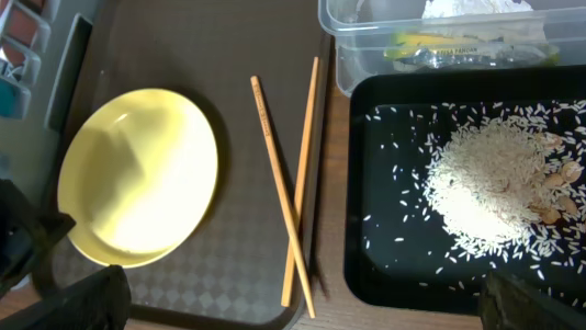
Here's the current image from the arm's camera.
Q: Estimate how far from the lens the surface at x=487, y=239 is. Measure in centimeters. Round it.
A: 28 centimeters
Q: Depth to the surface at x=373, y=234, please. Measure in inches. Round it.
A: 12 inches
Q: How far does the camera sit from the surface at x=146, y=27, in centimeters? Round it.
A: 44 centimeters
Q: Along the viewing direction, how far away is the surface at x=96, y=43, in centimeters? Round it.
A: 44 centimeters
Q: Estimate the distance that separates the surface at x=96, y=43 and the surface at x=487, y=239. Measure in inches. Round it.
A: 19 inches
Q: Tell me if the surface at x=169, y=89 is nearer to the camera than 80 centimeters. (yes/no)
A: yes
